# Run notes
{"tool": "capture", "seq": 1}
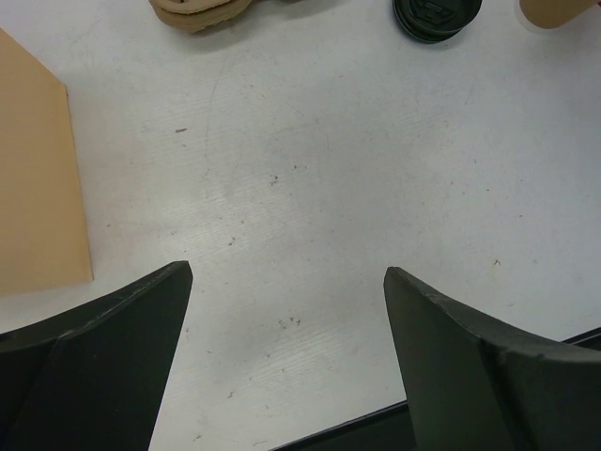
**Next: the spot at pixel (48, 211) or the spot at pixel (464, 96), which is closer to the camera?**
the spot at pixel (48, 211)

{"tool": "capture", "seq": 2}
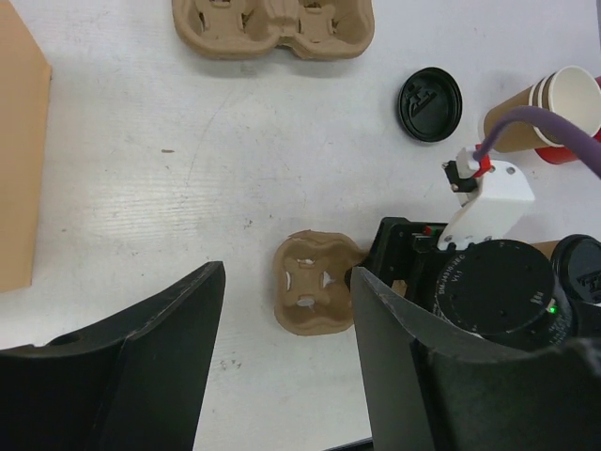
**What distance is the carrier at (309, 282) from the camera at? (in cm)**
around 42.3 cm

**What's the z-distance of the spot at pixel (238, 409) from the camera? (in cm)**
around 39.1 cm

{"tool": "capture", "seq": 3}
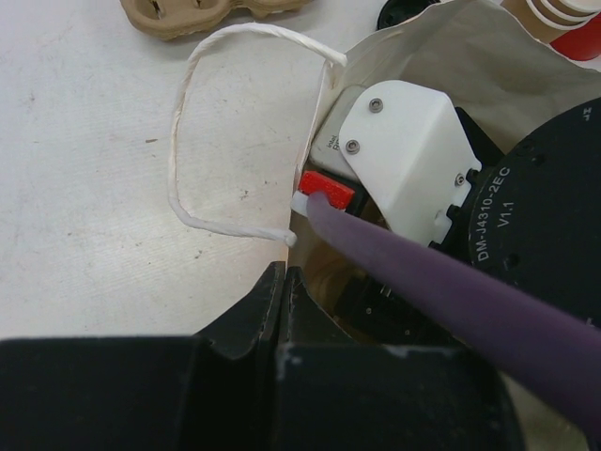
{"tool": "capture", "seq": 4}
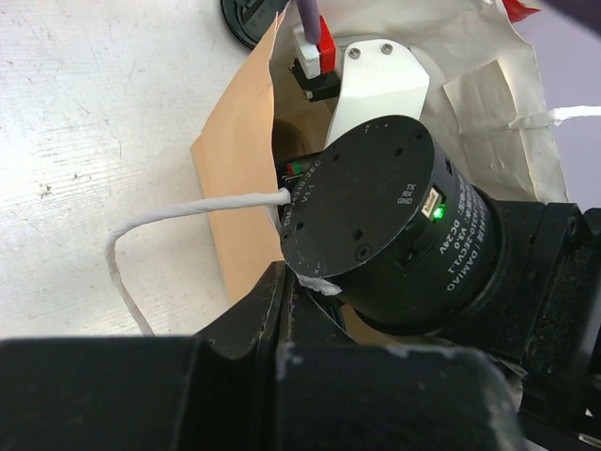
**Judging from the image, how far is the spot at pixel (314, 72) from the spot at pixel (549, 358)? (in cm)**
around 14.9 cm

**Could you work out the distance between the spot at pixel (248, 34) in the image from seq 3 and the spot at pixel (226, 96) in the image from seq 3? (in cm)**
around 7.9 cm

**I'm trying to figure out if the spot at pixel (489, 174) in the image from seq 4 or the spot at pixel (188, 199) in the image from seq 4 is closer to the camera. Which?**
the spot at pixel (489, 174) in the image from seq 4

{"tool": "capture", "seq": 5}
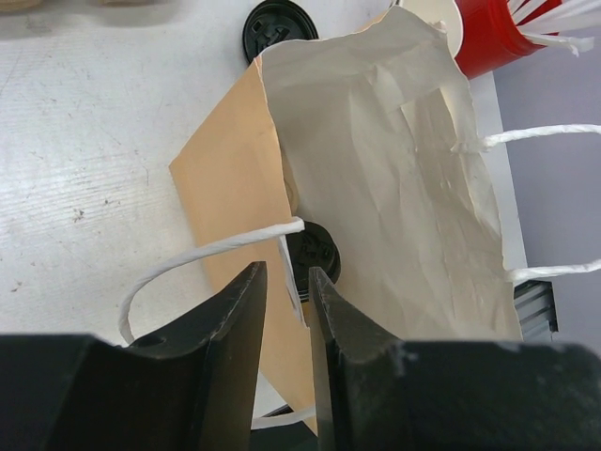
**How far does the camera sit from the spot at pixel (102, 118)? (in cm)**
around 35.0 cm

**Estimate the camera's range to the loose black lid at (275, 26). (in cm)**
around 41.1 cm

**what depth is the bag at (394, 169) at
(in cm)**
around 26.4 cm

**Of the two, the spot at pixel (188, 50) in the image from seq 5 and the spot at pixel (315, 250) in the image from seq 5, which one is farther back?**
the spot at pixel (188, 50) in the image from seq 5

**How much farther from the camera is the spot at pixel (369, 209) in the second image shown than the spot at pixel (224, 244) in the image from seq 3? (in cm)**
7.3 cm

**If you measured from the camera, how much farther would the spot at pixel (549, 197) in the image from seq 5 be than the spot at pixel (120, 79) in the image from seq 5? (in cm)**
around 26.3 cm

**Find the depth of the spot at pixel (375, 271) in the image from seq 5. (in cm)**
around 32.2 cm

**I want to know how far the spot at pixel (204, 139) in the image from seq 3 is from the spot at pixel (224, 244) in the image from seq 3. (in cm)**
around 11.4 cm

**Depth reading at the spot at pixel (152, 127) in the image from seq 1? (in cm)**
around 38.9 cm

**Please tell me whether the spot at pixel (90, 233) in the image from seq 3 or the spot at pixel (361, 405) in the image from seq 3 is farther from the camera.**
the spot at pixel (90, 233) in the image from seq 3

